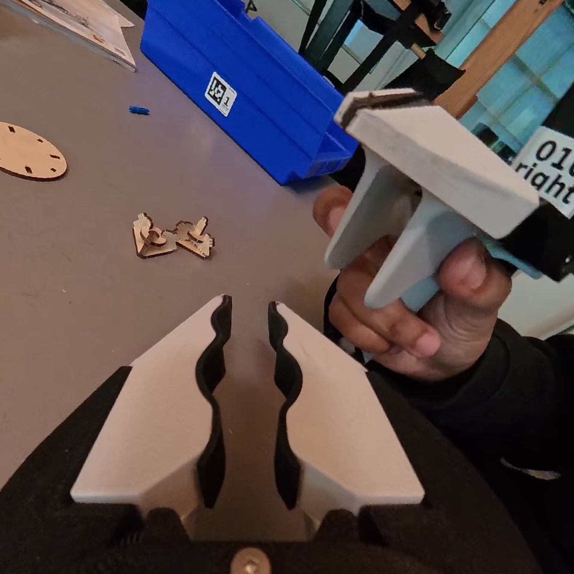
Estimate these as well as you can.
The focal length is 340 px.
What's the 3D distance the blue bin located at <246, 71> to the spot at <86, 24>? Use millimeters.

I get 189 millimeters.

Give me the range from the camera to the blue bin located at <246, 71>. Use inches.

Depth: 17.5 inches.

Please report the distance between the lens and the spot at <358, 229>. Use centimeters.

14.6 centimeters or so.

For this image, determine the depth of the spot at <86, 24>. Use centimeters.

It's 42.4 centimeters away.

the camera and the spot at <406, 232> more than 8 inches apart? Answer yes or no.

no

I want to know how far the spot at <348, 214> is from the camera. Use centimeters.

Roughly 13.7 centimeters from the viewpoint.

